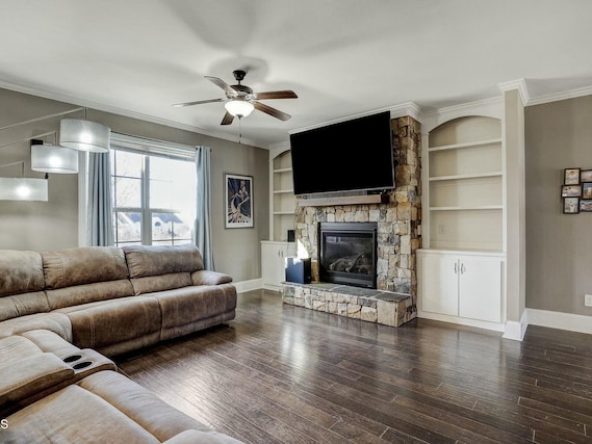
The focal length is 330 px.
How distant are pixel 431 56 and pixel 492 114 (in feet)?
5.28

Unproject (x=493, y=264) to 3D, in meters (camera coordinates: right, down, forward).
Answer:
(2.31, 0.50, 3.74)

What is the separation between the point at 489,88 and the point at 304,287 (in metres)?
3.51

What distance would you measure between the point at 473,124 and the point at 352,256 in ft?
8.18

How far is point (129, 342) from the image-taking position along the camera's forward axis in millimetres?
3243

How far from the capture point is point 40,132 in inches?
150

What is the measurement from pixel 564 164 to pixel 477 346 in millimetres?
2383

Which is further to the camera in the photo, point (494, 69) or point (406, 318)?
point (406, 318)

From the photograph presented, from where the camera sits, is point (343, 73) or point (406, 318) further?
point (406, 318)

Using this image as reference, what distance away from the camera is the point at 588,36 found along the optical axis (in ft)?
8.34

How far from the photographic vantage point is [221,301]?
3986mm

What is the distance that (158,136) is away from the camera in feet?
16.0

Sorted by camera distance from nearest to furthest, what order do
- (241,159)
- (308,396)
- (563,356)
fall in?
1. (308,396)
2. (563,356)
3. (241,159)

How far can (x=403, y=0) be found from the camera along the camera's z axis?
2166 millimetres

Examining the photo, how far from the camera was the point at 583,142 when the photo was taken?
3629 mm

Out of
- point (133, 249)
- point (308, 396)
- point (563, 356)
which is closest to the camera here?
point (308, 396)

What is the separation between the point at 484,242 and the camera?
168 inches

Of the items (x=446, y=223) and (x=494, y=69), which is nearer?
(x=494, y=69)

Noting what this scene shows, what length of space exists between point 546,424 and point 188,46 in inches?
150

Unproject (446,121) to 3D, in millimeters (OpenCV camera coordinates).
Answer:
(2045, -1364, 4358)

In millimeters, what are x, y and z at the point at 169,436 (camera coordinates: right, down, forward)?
(-496, 840, 1300)

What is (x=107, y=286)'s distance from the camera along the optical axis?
3661mm

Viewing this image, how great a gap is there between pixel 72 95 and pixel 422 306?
510 cm
